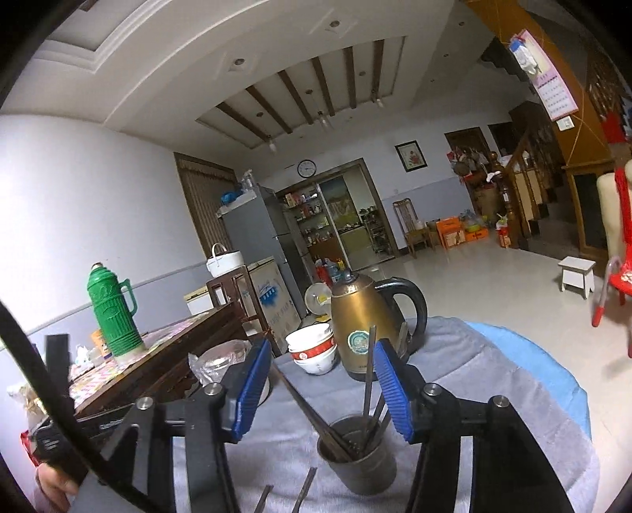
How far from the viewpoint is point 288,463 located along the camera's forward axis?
32.2cm

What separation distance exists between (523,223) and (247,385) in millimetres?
3337

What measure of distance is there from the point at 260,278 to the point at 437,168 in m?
4.01

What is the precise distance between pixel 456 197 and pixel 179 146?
4797mm

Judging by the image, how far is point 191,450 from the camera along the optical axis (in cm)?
5.2

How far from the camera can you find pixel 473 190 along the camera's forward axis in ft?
13.10

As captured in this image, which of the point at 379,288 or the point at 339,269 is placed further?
the point at 339,269

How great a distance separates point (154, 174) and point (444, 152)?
488.8cm

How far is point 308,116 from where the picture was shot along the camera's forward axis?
324.6cm

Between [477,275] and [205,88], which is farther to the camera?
[477,275]

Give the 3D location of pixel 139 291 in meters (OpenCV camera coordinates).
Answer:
(-1.399, 0.101, 1.501)

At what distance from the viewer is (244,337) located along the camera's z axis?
1.04 meters

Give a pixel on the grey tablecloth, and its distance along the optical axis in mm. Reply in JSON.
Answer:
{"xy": [465, 378], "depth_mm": 356}

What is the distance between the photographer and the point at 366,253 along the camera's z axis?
197.46 inches

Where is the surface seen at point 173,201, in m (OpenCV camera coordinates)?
(-1.574, -0.825, 2.179)

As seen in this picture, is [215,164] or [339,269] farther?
[339,269]

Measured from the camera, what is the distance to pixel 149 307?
1.55 m

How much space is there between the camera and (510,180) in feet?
6.74

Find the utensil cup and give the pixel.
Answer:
(357,457)
